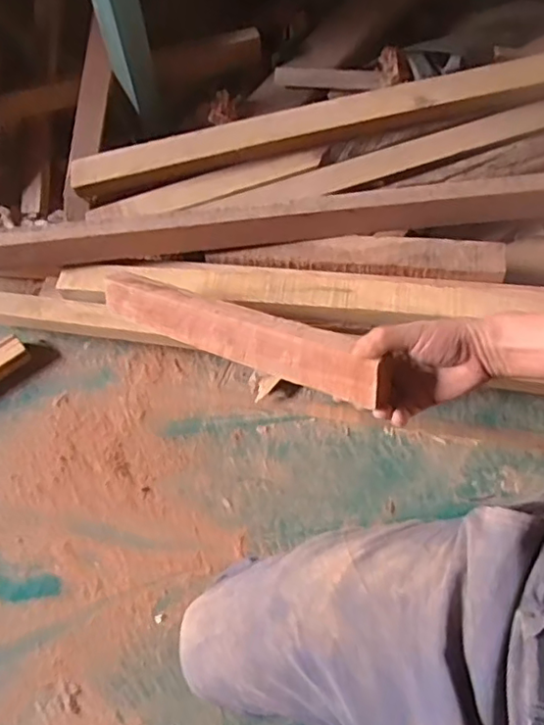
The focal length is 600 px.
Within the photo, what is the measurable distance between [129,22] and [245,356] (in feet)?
1.72

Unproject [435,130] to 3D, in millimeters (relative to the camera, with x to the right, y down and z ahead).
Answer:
(241, -340, 889)

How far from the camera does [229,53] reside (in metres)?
0.96

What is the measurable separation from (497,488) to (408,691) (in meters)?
0.39

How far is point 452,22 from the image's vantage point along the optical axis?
1.23m

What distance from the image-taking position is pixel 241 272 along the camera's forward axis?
0.85 metres

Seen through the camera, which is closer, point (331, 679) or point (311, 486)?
point (331, 679)

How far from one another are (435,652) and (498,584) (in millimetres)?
70

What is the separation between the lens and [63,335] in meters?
0.91

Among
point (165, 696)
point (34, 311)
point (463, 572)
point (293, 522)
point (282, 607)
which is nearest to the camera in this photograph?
point (463, 572)

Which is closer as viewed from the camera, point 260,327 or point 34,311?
point 260,327

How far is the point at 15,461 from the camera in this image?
0.83m

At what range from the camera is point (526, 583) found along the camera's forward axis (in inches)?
17.42

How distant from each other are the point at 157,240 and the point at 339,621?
1.866 ft

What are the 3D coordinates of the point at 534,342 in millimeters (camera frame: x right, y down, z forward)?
(226, -17, 518)

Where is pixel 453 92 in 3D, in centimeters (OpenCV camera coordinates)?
(25.9, -38.6, 86.5)

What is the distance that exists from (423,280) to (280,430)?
0.29 metres

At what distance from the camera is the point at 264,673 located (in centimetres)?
55.7

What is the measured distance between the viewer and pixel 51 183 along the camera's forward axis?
3.244 ft

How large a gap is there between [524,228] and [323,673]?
688mm

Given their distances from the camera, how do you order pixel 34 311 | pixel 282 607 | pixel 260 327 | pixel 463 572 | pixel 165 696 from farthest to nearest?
pixel 34 311 → pixel 165 696 → pixel 260 327 → pixel 282 607 → pixel 463 572

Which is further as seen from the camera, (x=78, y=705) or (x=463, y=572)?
(x=78, y=705)

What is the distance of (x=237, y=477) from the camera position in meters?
0.80
